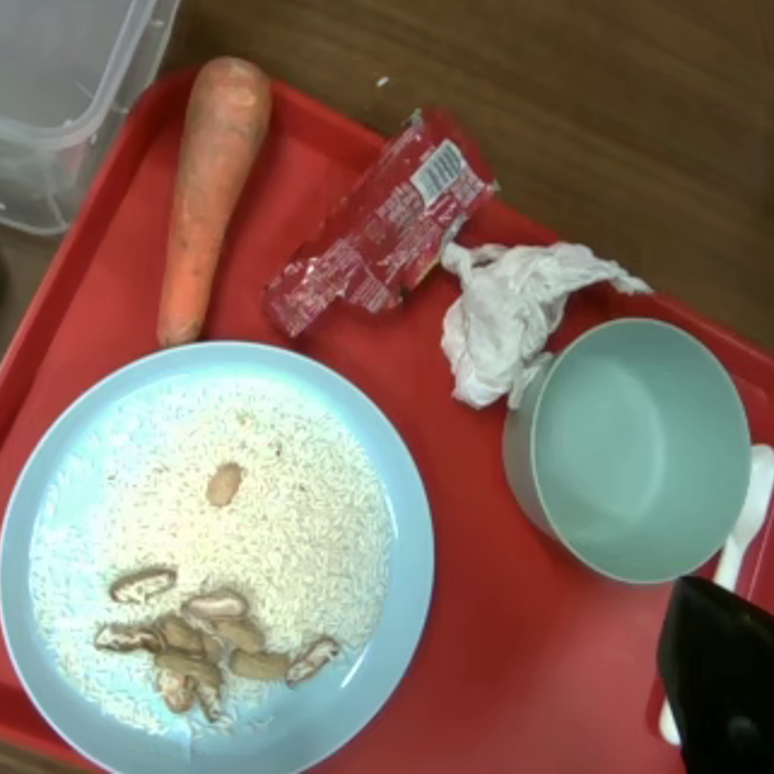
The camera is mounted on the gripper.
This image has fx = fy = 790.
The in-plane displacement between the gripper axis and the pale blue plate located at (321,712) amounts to 15 mm to the right and 223 mm down.
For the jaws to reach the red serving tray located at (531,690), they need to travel 118 mm to the right, 245 mm down and 194 mm forward.
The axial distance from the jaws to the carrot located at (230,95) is 272 mm.
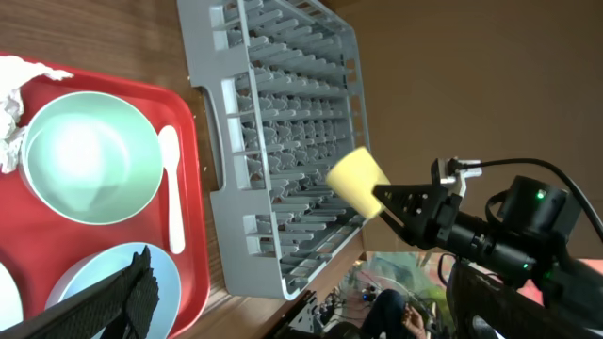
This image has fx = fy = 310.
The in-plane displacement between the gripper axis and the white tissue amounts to 218 mm to the left and 38 mm up.
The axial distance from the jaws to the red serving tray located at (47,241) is 143 mm.
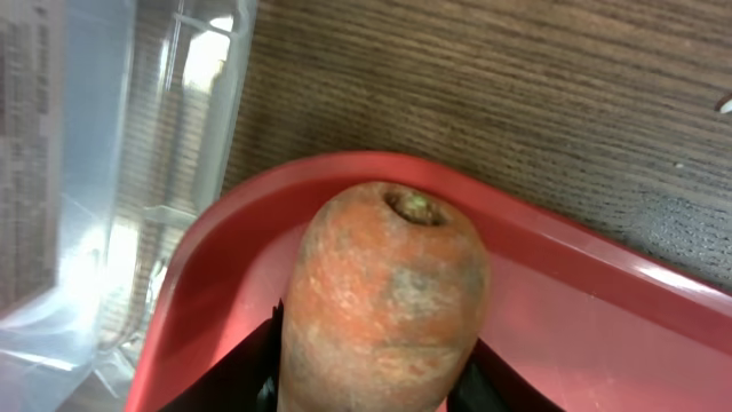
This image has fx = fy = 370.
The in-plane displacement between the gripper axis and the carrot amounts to 4 mm to the right and 32 mm up.
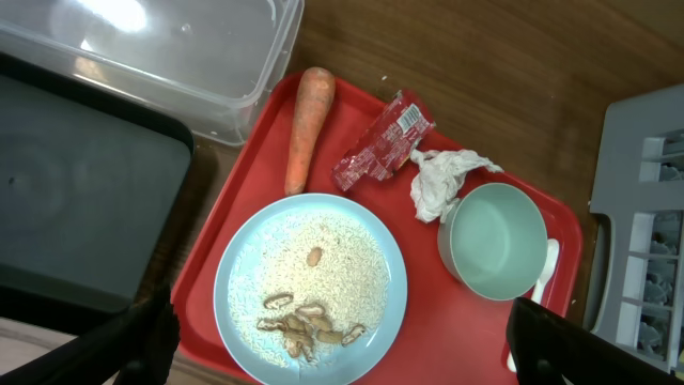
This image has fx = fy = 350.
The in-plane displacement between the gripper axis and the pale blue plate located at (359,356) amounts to 17 mm to the right and 222 mm down.
